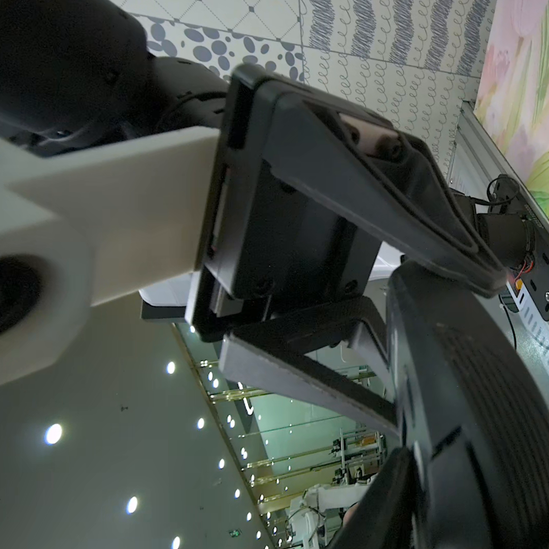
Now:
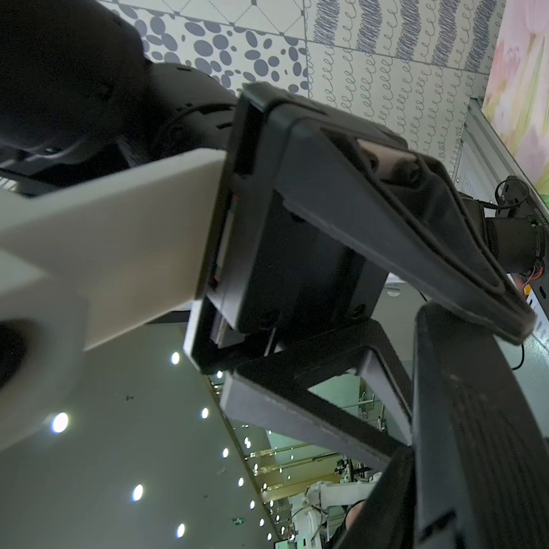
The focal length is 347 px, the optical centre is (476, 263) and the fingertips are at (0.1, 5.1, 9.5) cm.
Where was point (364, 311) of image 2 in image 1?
[356, 287]
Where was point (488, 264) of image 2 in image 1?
[465, 230]
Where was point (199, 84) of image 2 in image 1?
[198, 76]
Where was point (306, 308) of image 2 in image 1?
[299, 280]
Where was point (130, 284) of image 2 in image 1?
[134, 247]
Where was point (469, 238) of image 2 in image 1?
[448, 208]
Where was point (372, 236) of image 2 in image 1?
[352, 199]
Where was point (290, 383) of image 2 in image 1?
[284, 346]
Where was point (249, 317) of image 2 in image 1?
[244, 283]
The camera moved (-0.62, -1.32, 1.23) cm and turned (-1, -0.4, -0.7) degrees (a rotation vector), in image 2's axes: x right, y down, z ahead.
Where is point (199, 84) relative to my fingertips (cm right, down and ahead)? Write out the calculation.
Same point in image 1: (198, 76)
Lens distortion: small, but non-square pixels can throw off triangulation
Estimated depth ≈ 15.2 cm
Right of the camera ≈ -12.2 cm
Down from the camera ≈ -7.3 cm
Offset = (right, down, depth) − fingertips = (-12.2, -7.3, 15.2) − (0.1, 5.1, 9.5) = (-12.3, -12.4, 5.7) cm
Between the fingers? no
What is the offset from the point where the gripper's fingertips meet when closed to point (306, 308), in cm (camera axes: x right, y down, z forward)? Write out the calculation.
Same point in image 1: (299, 280)
Lens distortion: small
With the camera's turn undone = (299, 280) rotated by (1, 0.4, 0.7) degrees = (302, 272)
Disparity in y = 272 − 308 = -36 px
Pixels from centre = 272 − 263 = 9 px
Depth = (focal length × move down − pixels from centre × move ahead) / disparity = (347 × (-1.32) − 9 × 1.23) / (-36) = (-458.04 − 11.07) / (-36) = -469.11 / (-36) = 13.0 cm
Right of the camera = (x − centre x) × depth / focal length = (306 − 476) × 13.0 / 347 = -6.4 cm
Down from the camera = (y − centre y) × depth / focal length = (308 − 263) × 13.0 / 347 = 1.7 cm
Offset = (right, down, depth) − fingertips = (-6.4, 1.7, 13.0) − (0.1, 5.1, 9.5) = (-6.5, -3.4, 3.5) cm
Between the fingers? no
